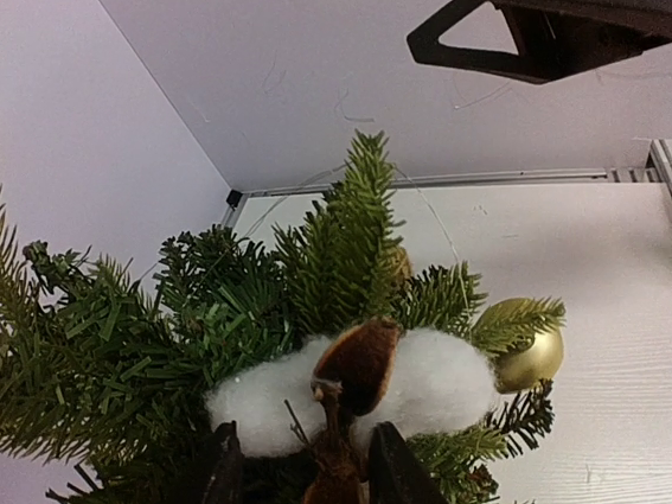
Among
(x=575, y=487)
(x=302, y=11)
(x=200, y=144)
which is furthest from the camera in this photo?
(x=200, y=144)

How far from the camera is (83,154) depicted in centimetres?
46.8

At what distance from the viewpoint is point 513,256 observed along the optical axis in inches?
18.83

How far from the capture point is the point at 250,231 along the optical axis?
26.56 inches

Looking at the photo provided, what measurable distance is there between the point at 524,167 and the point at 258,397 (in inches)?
23.03

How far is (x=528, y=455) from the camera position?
0.342 meters

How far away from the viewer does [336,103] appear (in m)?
0.555

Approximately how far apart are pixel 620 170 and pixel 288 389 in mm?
633

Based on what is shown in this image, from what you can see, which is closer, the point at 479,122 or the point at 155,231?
the point at 479,122

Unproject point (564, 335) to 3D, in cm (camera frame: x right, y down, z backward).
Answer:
(25.7, 9.4, -39.9)

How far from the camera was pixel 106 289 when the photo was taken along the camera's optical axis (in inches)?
4.25

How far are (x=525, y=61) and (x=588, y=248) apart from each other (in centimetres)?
36.7

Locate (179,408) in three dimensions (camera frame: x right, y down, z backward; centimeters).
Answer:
(-4.2, 4.4, -10.0)

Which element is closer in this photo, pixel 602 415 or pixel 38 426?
pixel 38 426

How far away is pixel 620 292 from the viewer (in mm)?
397

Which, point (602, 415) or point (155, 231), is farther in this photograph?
point (155, 231)

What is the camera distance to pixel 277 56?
1.659ft

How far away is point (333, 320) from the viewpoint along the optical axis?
0.132 m

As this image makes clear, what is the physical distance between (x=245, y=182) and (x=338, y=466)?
2.299 feet

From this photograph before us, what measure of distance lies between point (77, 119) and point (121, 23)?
17.3 centimetres

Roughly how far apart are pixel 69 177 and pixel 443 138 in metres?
0.529

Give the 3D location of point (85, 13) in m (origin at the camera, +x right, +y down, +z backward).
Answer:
(-0.358, -0.344, -0.433)

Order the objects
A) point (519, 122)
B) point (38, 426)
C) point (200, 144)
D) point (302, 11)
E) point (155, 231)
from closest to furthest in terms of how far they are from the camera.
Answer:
point (38, 426) < point (302, 11) < point (519, 122) < point (155, 231) < point (200, 144)
